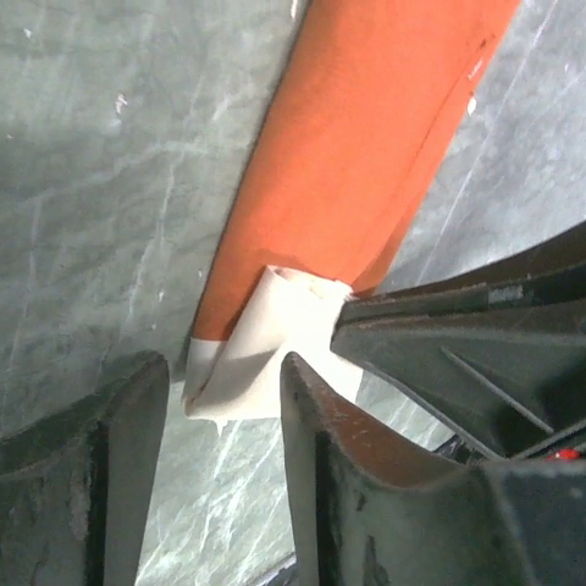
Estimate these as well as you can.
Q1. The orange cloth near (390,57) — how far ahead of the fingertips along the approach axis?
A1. Something like 2.6in.

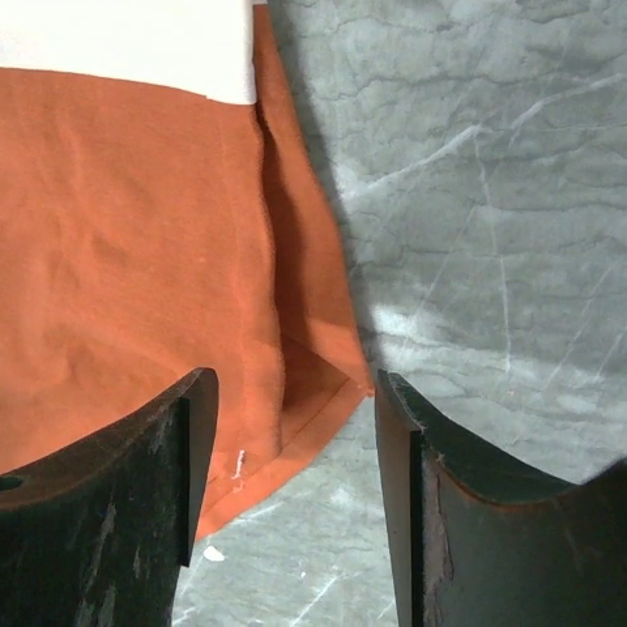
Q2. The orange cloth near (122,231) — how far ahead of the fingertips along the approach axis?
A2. Something like 2.1in.

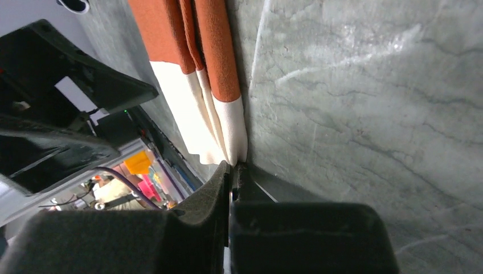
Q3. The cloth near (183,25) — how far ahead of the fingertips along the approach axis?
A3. Something like 0.7in.

